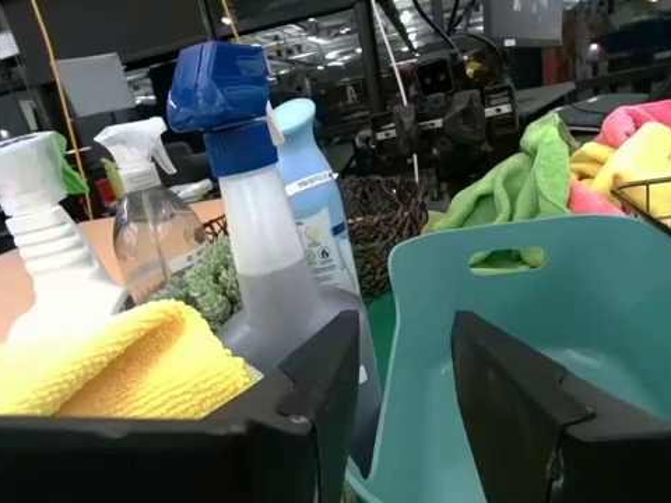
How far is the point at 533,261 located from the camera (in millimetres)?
363

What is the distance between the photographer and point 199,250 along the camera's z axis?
43.9cm

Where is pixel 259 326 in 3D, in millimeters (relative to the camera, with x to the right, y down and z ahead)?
(-39, 38, 234)

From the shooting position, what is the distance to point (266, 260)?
0.752 feet

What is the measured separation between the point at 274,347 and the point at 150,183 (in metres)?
0.261

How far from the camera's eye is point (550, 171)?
0.412 meters

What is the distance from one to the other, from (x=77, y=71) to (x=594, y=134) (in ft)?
12.014

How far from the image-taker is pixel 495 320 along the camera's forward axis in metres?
0.380

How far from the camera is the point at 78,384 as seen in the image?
11.1 cm

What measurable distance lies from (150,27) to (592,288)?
153.73 inches

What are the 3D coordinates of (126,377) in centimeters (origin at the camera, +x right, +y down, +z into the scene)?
(-5.5, 3.3, 12.0)

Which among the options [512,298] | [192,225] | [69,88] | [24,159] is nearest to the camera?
[24,159]

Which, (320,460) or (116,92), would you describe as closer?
(320,460)

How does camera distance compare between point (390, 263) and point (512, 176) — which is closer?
point (390, 263)

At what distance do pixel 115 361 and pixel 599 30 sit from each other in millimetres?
4046

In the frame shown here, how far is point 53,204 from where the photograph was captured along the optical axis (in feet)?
1.089

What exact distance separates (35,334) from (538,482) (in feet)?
1.147

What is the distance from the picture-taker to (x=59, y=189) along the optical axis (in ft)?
1.113

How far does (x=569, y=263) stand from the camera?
0.351 metres

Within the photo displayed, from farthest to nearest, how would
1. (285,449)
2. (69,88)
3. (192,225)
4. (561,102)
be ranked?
(69,88) → (561,102) → (192,225) → (285,449)

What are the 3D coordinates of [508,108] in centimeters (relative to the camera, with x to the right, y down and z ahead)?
(20.5, -17.0, 52.9)

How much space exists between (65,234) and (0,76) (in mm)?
4282
